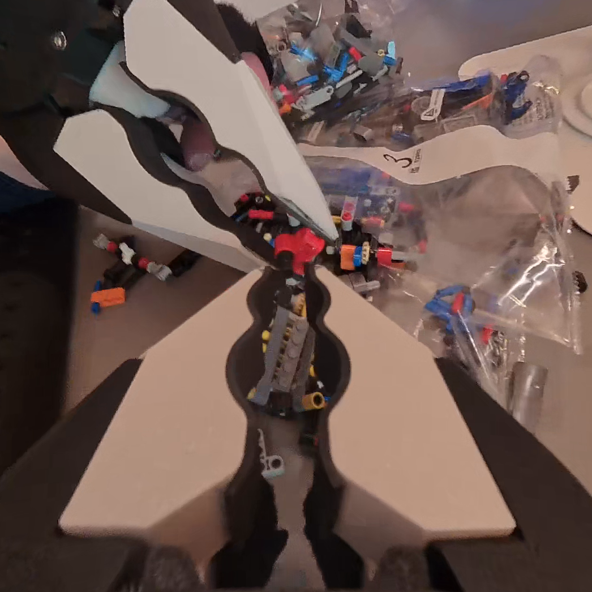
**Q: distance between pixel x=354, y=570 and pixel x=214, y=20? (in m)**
0.217

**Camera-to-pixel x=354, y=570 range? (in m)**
0.193

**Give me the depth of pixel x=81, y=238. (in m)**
0.347

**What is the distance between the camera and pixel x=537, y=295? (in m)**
0.216

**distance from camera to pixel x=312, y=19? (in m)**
0.348

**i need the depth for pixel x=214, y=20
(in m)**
0.149

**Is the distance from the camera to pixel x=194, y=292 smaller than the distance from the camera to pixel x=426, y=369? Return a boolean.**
false

